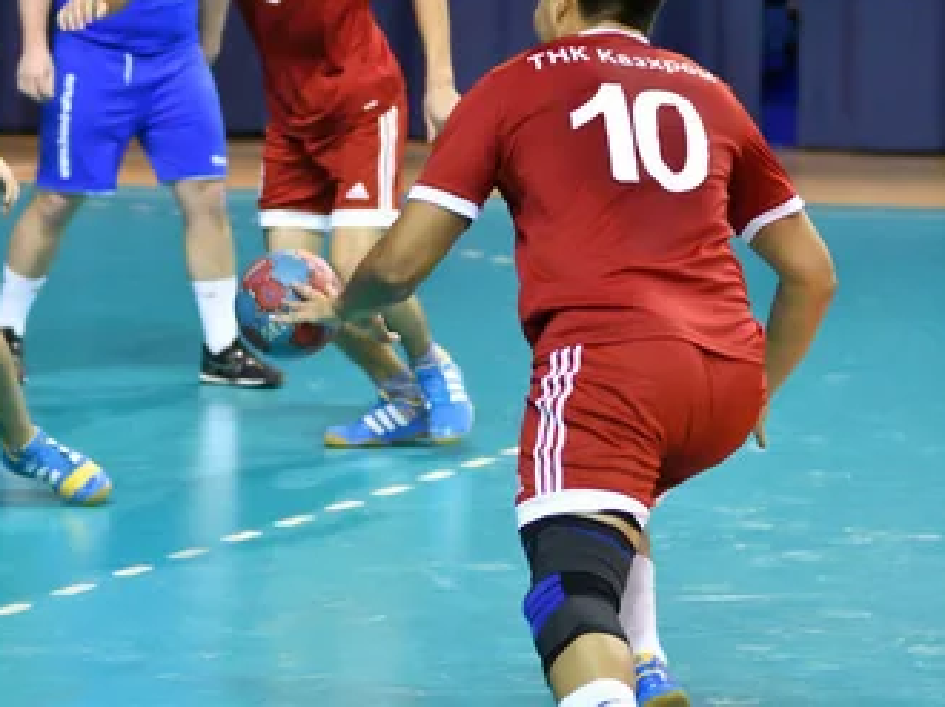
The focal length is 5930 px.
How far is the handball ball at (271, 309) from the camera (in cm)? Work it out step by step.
Endpoints: (286, 251), (286, 358)
Real size: about 20.2 cm
Size in the image = 358 - 251 = 107 px
Distance from the camera = focal length * real size / size in the image = 5930 * 20.2 / 107 = 1119.5 cm
